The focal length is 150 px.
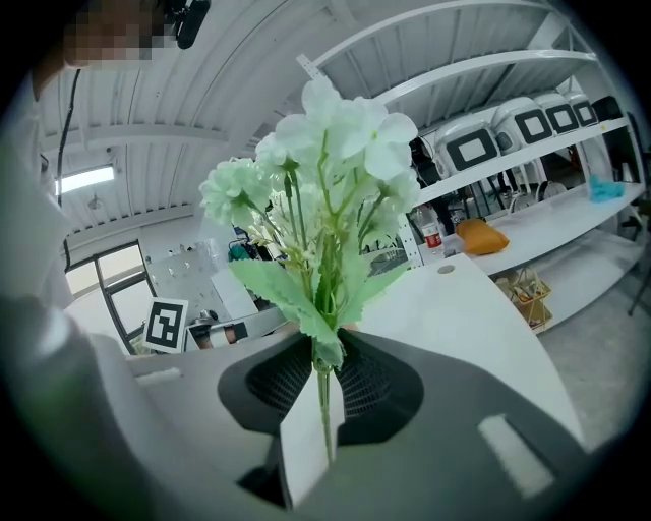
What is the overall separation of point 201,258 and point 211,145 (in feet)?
6.230

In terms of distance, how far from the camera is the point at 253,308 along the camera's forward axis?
2.824m

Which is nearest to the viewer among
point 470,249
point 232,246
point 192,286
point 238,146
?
point 470,249

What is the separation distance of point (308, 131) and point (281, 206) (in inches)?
1.88

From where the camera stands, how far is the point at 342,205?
8.8 centimetres

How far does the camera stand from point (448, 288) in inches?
13.64

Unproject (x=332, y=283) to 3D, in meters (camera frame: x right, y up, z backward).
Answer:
(0.003, -0.017, -0.094)

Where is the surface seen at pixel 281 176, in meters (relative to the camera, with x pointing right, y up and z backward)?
(-0.028, 0.049, -0.086)

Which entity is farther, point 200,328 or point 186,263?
point 186,263

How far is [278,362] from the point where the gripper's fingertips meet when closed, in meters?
0.042

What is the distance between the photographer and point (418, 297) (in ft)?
1.257

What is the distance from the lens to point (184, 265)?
202.3 centimetres

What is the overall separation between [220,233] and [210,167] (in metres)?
1.509

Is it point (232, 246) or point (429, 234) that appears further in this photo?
point (232, 246)

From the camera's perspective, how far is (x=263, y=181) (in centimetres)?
8.8

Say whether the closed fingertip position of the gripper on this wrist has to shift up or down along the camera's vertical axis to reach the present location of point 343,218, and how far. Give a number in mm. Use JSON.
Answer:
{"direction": "up", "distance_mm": 76}

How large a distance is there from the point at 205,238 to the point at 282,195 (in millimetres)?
3513

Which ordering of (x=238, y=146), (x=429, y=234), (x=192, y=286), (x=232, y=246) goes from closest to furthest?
(x=429, y=234) < (x=238, y=146) < (x=192, y=286) < (x=232, y=246)

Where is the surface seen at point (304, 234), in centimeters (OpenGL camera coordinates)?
(-1.4, 1.4, -9.5)

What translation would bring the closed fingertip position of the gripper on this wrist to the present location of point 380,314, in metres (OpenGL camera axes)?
(0.152, -0.106, -0.285)

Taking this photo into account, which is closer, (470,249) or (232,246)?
(470,249)

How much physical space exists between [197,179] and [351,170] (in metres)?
3.054

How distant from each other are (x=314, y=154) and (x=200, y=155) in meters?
2.598

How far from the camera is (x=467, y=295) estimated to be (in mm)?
281

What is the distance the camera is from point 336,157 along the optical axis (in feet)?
0.256

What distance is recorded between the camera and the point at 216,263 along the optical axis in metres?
2.573

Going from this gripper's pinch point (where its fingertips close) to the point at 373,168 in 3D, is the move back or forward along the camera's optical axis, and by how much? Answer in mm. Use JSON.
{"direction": "back", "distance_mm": 30}
